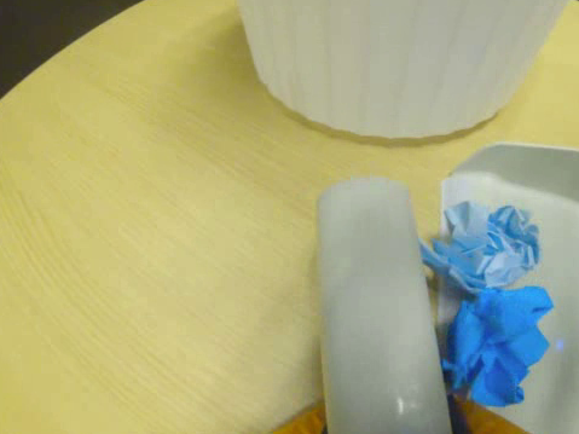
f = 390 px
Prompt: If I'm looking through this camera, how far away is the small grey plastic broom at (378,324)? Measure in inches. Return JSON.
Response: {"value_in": 4.4}

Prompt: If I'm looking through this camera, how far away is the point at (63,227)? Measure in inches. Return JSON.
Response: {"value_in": 7.7}

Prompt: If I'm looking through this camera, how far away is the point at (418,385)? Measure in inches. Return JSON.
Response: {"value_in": 3.9}

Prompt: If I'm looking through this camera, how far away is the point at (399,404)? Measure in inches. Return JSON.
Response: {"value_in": 3.8}

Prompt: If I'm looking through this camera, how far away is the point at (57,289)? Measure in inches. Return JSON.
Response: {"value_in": 7.1}

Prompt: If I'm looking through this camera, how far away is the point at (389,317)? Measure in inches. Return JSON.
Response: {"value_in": 4.4}

